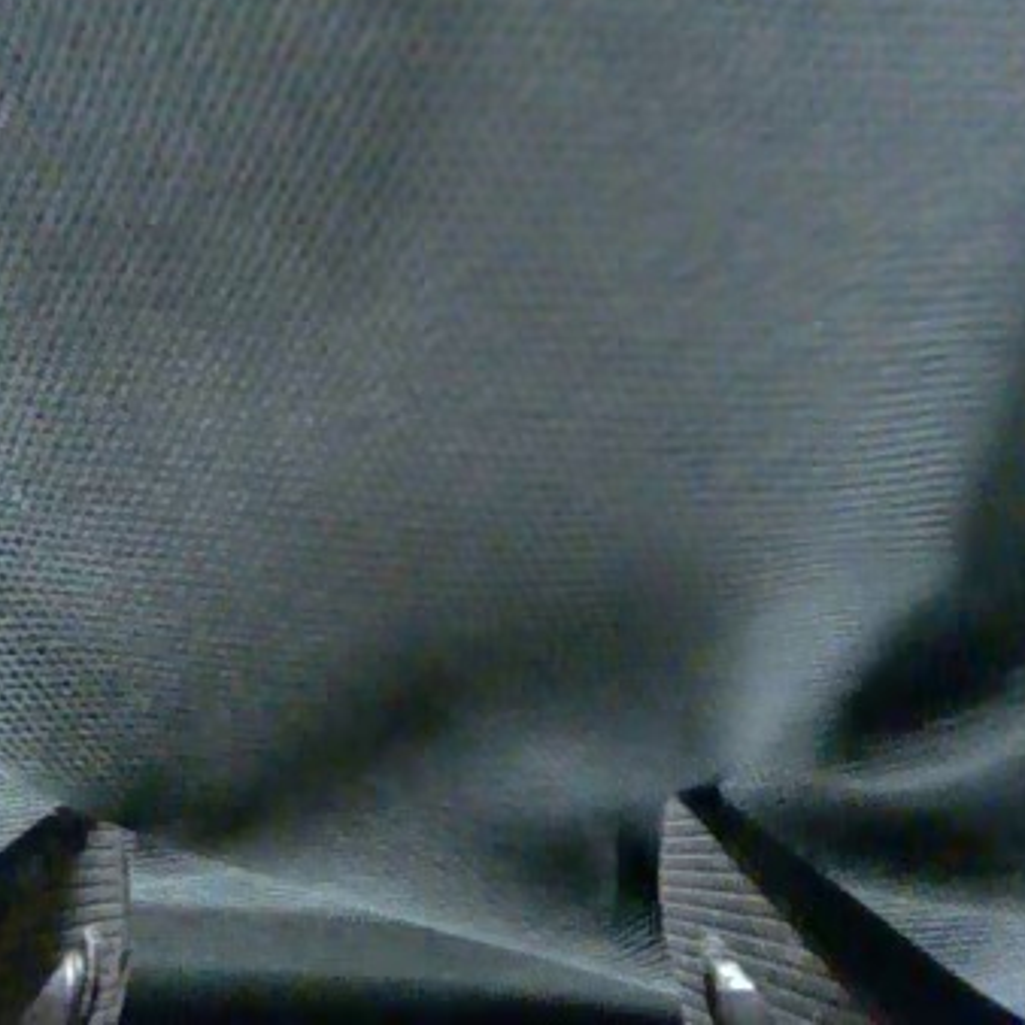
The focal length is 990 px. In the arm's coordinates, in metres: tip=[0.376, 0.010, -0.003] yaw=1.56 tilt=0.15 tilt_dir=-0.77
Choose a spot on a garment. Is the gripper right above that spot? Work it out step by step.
Garment: pixel (325, 401)
Spot straight below the gripper: (417, 804)
Gap right in the picture ≈ -0.007 m
Gap up in the picture ≈ 0.044 m
Picture right, in the arm's axes = (cos(yaw), sin(yaw)) = (cos(1.56), sin(1.56)) = (0.011, 1.000)
Picture up, in the arm's axes = (-sin(yaw), cos(yaw)) = (-1.000, 0.011)
Move = gap right × picture right + gap up × picture up = -0.007 × (0.011, 1.000) + 0.044 × (-1.000, 0.011) = (-0.044, -0.007) m
Target = tip + move = (0.376, 0.010) + (-0.044, -0.007) = (0.332, 0.003) m
Distance to move = √((-0.044)² + (-0.007)²) = 0.045 m
Lined up (within 0.02 m)? 0.045 ≥ 0.02, so no
